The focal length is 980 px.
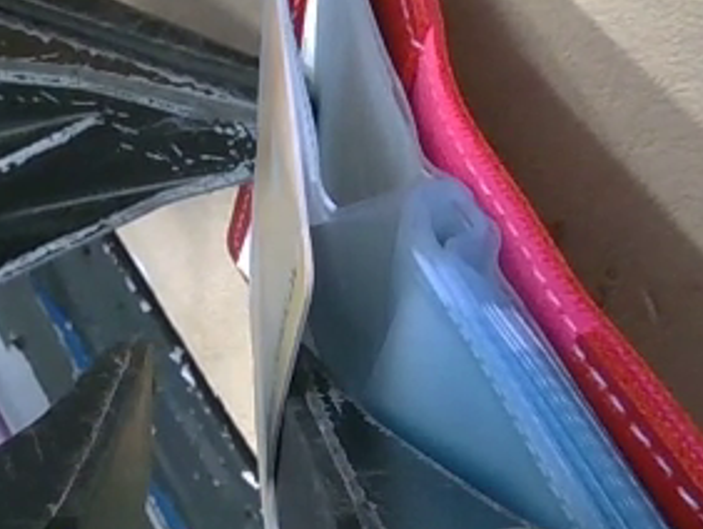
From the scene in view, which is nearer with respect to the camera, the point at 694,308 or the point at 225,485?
the point at 694,308

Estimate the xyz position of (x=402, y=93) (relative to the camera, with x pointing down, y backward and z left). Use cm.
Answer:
(-2.3, -13.3, -0.7)

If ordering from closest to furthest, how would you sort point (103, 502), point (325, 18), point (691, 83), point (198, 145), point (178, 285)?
point (103, 502) → point (691, 83) → point (325, 18) → point (198, 145) → point (178, 285)

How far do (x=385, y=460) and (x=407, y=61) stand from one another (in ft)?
0.19

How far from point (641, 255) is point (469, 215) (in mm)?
33

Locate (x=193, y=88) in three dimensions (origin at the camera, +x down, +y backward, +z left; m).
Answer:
(-0.030, -0.163, 0.027)

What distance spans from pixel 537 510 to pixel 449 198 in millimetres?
36

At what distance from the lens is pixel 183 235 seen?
0.25 m

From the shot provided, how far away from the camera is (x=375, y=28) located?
139 millimetres

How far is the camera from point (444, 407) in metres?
0.11

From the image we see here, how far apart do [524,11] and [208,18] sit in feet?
0.28

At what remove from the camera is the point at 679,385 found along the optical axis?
0.454 feet

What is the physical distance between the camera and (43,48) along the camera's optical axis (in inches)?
6.09

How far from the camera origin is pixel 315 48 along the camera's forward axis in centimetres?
15.0

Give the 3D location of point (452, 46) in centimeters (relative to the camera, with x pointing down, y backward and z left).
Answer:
(-3.3, -15.2, -1.5)

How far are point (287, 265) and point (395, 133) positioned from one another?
23 millimetres

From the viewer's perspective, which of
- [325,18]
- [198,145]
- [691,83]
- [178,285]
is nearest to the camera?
[691,83]

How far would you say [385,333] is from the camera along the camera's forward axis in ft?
0.40

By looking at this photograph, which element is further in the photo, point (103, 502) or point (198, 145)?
point (198, 145)

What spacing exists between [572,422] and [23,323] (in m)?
0.30

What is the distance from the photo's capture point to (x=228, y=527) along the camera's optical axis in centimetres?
27.2

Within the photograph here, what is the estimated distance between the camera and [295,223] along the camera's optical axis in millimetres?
121

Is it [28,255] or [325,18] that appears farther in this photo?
[28,255]
